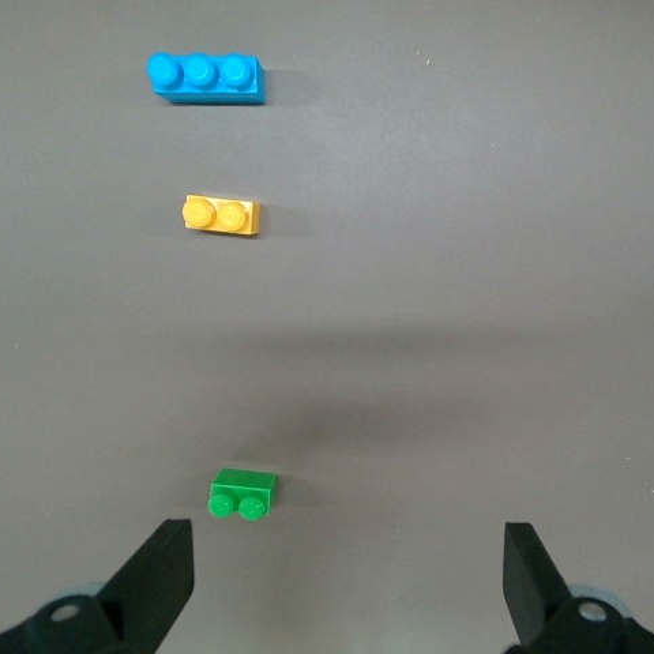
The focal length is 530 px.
camera-to-yellow block at (209, 214) distance:
0.486 m
the small green two-stud plastic brick at (245, 491) left/right of gripper:
left
tool tip to the small green two-stud plastic brick at (245, 491) along axis:
0.378 m
